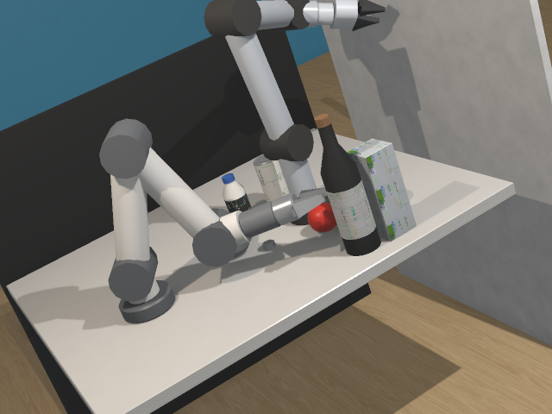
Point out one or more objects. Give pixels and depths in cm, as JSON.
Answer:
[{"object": "can", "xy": [271, 178], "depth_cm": 217.2}]

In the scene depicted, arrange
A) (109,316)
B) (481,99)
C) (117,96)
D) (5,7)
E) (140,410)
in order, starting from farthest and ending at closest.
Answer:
(5,7) → (117,96) → (481,99) → (109,316) → (140,410)

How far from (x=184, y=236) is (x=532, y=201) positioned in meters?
0.86

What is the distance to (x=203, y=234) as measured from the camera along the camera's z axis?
1.85 m

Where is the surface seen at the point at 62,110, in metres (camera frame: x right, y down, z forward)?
(-0.551, -0.248, 2.292)

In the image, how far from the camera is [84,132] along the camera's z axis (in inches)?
91.75

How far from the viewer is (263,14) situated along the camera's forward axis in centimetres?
196.8

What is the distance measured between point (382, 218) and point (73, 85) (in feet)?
11.95

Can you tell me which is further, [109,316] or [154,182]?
[109,316]

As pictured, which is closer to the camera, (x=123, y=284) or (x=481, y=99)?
(x=123, y=284)

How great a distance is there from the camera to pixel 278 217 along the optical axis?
1.84 metres

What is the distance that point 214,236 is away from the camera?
1854mm

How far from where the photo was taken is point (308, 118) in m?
2.64

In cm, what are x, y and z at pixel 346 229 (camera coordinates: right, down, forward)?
(14.4, 4.7, 181.9)

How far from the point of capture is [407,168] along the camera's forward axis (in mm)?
2158

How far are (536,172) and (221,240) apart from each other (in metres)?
0.76

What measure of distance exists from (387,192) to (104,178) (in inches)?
35.12

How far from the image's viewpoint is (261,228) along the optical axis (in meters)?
1.85
